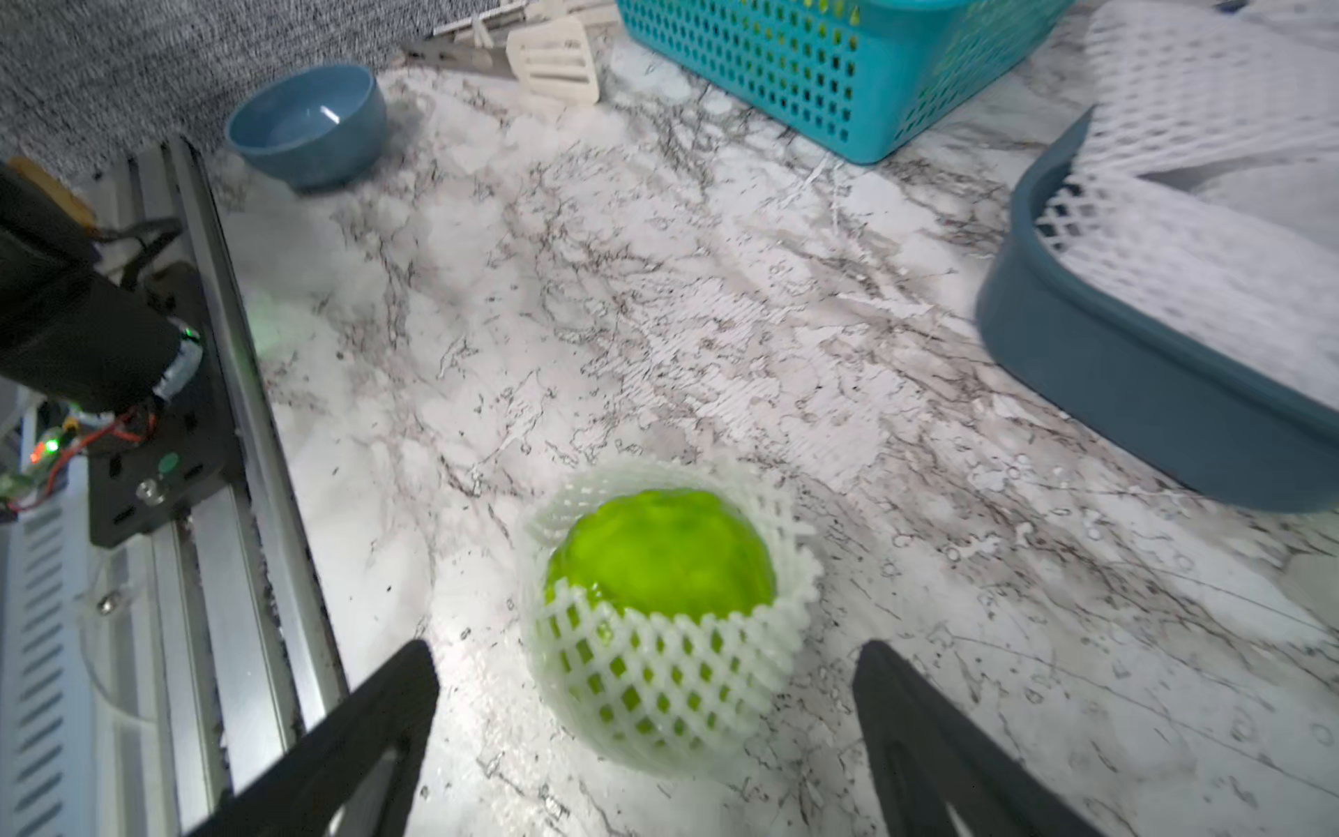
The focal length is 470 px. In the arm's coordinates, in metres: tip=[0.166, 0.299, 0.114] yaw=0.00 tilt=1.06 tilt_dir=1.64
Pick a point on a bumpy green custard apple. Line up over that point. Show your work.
Bumpy green custard apple: at (660, 552)
Going straight down, the gripper lands at: (668, 686)
Gap right in the image ≈ -0.002 m
Gap up in the image ≈ 0.031 m
Image right, in the arm's axes = (cos(yaw), sin(yaw)) = (cos(0.00), sin(0.00)) = (1.000, 0.000)
Image up, in the arm's axes = (-sin(yaw), cos(yaw)) = (0.000, 1.000)
Move = gap right · image right + gap up · image up = -0.002 · (1.000, 0.000) + 0.031 · (0.000, 1.000) = (-0.002, 0.031) m
Goal = tip + move = (0.166, 0.299) + (-0.002, 0.031) = (0.164, 0.330) m
Length of the move = √((-0.002)² + 0.031²) = 0.031 m
Lined up before moving (within 0.02 m)? 0.031 ≥ 0.02, so no
